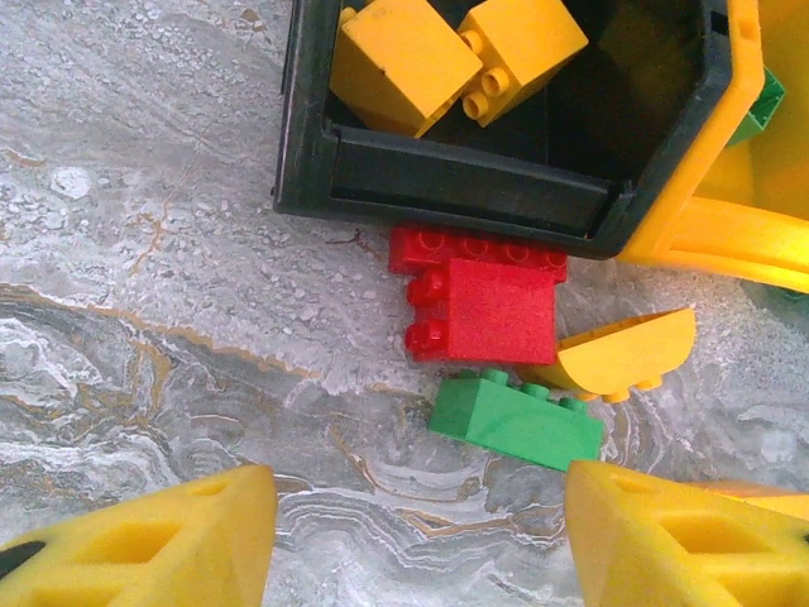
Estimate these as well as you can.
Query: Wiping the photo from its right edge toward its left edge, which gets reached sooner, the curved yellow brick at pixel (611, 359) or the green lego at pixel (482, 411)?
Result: the curved yellow brick
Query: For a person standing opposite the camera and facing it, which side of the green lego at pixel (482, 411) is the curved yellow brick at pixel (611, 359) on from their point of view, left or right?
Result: left
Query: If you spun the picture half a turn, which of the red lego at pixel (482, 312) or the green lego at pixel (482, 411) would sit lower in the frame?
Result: the red lego
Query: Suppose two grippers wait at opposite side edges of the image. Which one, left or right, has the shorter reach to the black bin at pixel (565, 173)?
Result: right
